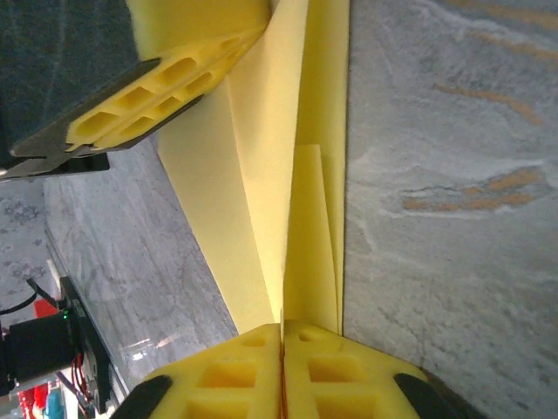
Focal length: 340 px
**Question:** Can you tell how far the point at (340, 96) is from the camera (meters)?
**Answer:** 0.076 meters

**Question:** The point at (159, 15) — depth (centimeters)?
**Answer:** 6.9 centimeters

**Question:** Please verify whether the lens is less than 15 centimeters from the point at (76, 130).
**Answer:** Yep

